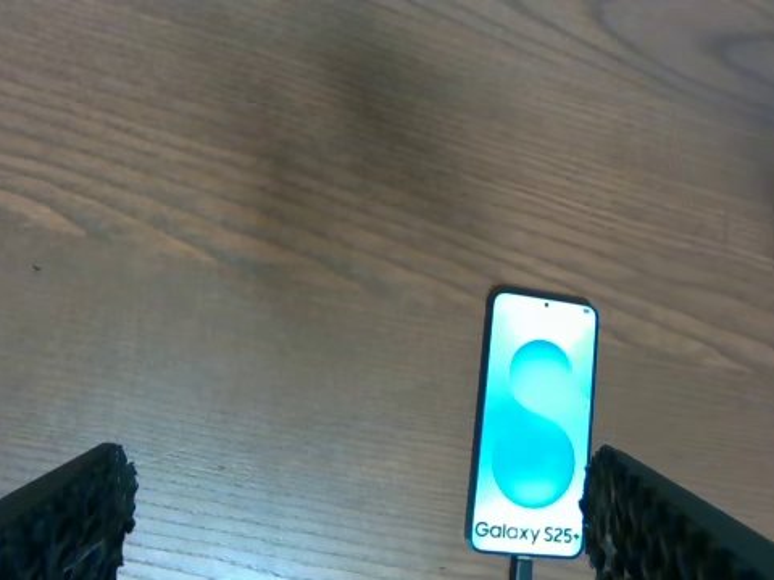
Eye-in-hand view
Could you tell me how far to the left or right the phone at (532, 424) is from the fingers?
About 10.4 cm to the right.
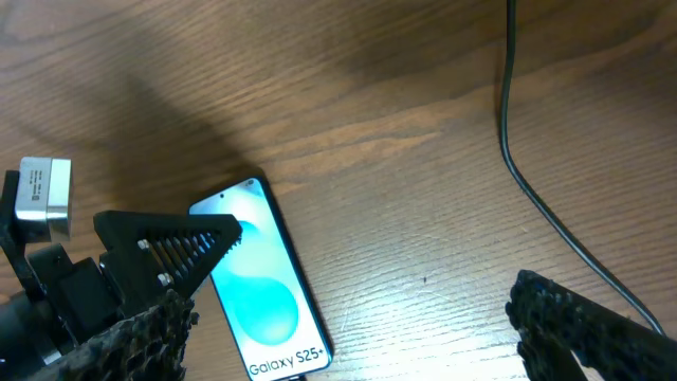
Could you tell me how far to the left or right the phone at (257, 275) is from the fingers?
About 6.2 cm to the left.
